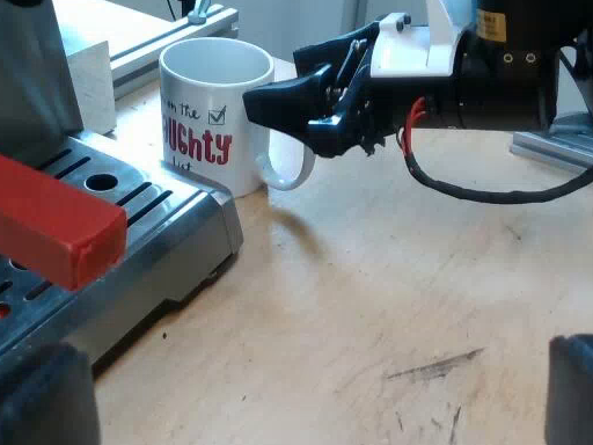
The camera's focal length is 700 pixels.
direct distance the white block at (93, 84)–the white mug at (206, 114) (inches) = 4.7
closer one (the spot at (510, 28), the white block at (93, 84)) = spot at (510, 28)
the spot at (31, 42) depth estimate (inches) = 16.9
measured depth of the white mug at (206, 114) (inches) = 19.0
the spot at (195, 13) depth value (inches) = 28.4
